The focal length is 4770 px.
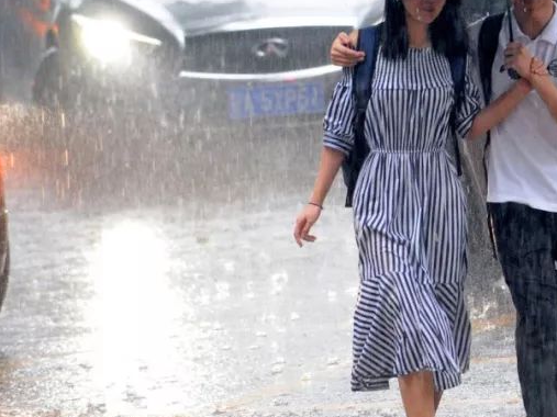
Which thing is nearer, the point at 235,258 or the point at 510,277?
the point at 510,277

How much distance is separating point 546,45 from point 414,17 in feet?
1.23

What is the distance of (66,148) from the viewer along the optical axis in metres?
27.0

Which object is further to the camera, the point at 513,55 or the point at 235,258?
the point at 235,258

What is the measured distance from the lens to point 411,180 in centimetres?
1318

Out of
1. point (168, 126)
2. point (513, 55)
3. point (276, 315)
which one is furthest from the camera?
point (168, 126)

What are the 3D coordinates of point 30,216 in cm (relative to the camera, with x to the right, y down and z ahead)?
(-128, 4, 2449)

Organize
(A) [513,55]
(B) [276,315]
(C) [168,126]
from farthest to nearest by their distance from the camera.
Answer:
(C) [168,126] → (B) [276,315] → (A) [513,55]

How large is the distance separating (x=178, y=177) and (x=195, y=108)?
4.15 ft

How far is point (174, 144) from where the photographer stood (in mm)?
26562

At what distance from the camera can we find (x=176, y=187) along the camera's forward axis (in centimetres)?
2558

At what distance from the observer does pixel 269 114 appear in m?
25.1

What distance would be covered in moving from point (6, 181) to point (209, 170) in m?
1.21

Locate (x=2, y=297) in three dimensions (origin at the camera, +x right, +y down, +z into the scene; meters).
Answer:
(-1.07, 0.35, 18.48)

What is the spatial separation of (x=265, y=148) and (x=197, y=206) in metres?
3.53

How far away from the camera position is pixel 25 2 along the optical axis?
2774 centimetres

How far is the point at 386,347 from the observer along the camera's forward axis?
13029 mm

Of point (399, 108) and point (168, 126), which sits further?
point (168, 126)

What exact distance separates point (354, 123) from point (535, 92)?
20.3 inches

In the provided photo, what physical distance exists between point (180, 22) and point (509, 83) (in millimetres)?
12038

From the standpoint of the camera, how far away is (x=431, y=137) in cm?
1319

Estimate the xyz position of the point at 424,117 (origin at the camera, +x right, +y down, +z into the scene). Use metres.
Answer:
(0.40, -0.25, 13.15)

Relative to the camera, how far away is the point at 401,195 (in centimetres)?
1316
